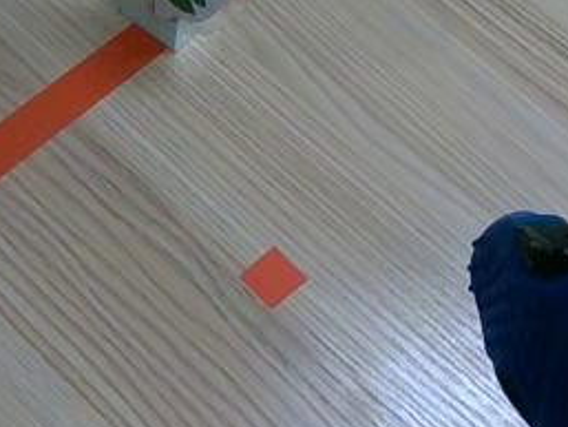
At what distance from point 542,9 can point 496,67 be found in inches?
1.76

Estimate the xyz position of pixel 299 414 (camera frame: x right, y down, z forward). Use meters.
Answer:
(0.005, 0.075, 0.323)

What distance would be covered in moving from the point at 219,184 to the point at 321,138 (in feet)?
0.164

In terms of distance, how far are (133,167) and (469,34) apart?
171mm

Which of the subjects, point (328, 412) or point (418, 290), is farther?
point (418, 290)

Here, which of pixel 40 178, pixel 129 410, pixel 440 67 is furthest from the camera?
pixel 440 67

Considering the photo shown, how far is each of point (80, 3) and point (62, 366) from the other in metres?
0.165

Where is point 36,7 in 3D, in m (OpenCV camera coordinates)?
(-0.110, -0.091, 0.379)

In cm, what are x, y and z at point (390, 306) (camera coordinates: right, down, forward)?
(4.2, 3.7, 34.7)

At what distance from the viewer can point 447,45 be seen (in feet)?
1.331

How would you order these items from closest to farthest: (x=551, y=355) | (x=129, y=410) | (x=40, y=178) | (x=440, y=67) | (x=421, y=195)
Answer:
1. (x=551, y=355)
2. (x=129, y=410)
3. (x=40, y=178)
4. (x=421, y=195)
5. (x=440, y=67)

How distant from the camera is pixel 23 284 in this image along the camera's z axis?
12.86 inches

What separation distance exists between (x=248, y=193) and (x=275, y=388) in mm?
81

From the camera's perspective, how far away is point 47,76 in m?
0.366

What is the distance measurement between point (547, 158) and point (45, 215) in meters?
0.218

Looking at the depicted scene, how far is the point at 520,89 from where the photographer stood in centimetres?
40.2

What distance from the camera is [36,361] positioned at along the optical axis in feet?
1.034

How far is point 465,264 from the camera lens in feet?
1.181

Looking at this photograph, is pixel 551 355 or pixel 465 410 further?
pixel 465 410

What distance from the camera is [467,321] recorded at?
1.147 feet

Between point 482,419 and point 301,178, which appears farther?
point 301,178

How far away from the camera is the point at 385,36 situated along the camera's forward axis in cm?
40.2

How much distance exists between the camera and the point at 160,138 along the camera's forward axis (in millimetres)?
362
